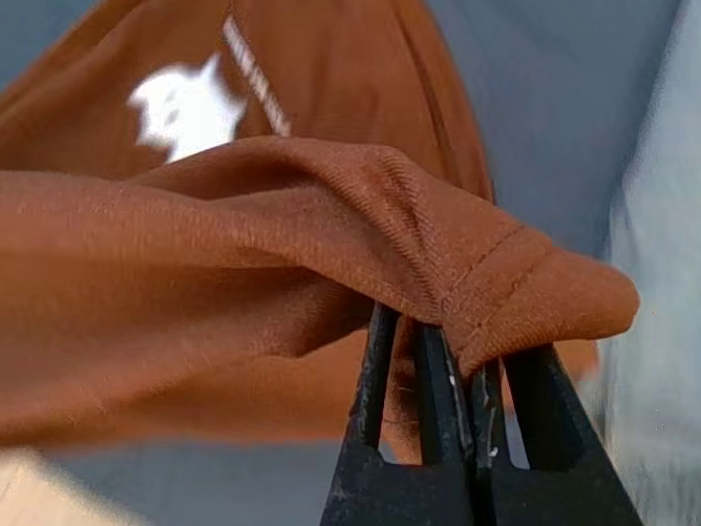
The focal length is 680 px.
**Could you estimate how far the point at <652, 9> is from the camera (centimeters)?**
33.9 cm

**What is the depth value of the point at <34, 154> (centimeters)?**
40.7 cm

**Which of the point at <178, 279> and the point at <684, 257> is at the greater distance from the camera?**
the point at <684, 257>

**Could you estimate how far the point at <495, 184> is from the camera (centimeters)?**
35.4 cm

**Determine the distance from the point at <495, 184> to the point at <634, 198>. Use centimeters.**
7.0 cm

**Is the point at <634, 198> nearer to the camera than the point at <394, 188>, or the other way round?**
the point at <394, 188>

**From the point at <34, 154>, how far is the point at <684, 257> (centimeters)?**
36.3 cm

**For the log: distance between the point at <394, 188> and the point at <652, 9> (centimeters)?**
27.1 cm

